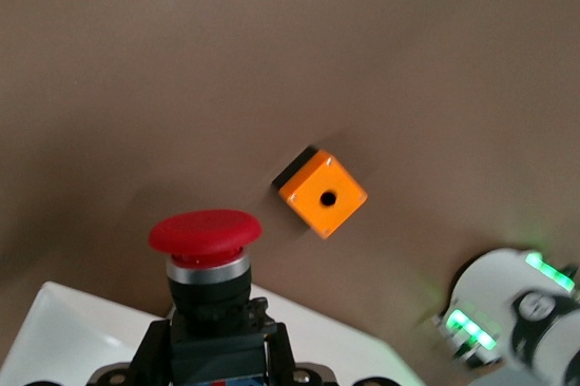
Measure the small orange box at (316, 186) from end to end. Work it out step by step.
Physical size ~ 9.8 cm
Edge pixels: (293, 162), (347, 218)
Size in the image = sqrt((347 - 293)**2 + (218 - 162)**2) = 78 px
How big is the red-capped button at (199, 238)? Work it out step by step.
Physical size ~ 3.7 cm
Edge pixels: (149, 238), (255, 238)
Size in the image = 255 - 149 = 106 px
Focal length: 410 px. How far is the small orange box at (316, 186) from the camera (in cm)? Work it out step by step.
Distance = focal length * physical size / size in the image = 410 * 9.8 / 78 = 51.5 cm
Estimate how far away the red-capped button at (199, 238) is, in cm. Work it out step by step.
Distance = focal length * physical size / size in the image = 410 * 3.7 / 106 = 14.3 cm
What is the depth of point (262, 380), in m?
0.144
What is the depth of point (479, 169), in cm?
59.9
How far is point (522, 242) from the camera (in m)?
0.669
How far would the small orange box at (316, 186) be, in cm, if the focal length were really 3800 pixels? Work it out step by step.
Distance = focal length * physical size / size in the image = 3800 * 9.8 / 78 = 477.4 cm
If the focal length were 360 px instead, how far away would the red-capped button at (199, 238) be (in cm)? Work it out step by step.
Distance = focal length * physical size / size in the image = 360 * 3.7 / 106 = 12.6 cm
